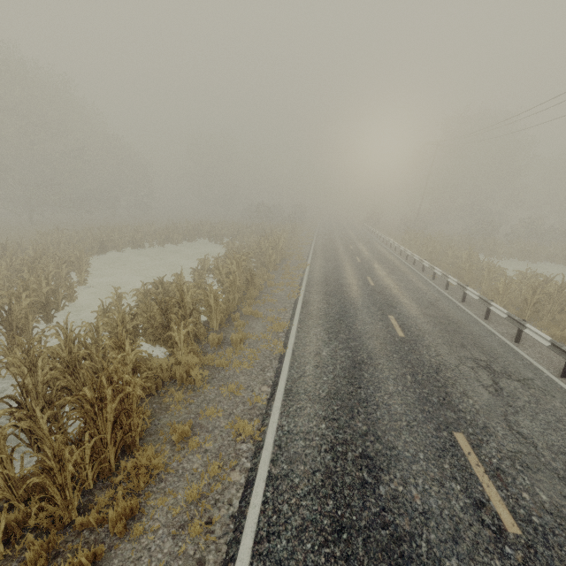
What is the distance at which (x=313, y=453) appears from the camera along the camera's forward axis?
5.09 m

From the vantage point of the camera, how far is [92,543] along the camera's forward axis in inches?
152

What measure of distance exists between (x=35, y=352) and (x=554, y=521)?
9.53 meters

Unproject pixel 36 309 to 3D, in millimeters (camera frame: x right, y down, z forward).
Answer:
(-8411, 921, 9664)

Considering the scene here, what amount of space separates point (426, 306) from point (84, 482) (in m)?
12.5

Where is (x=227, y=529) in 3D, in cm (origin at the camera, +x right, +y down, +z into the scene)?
(-79, 352, 404)

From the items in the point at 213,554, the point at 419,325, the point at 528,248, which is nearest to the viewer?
the point at 213,554

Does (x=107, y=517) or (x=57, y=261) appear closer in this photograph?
(x=107, y=517)

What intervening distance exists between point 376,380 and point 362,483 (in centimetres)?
287

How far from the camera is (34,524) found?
3.85 m

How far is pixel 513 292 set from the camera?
13.6 meters

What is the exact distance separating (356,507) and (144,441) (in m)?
3.98

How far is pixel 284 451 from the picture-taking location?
16.9ft

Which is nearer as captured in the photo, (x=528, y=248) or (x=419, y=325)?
(x=419, y=325)

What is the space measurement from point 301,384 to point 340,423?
4.84 feet

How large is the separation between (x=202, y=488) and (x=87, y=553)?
61.5 inches

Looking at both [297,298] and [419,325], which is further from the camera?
[297,298]

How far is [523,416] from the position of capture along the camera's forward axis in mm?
6121

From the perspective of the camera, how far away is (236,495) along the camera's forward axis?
4.50 meters

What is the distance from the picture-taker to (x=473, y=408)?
6.27 metres

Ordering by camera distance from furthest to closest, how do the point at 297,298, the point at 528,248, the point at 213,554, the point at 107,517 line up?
the point at 528,248
the point at 297,298
the point at 107,517
the point at 213,554

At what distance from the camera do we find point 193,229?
99.5 feet
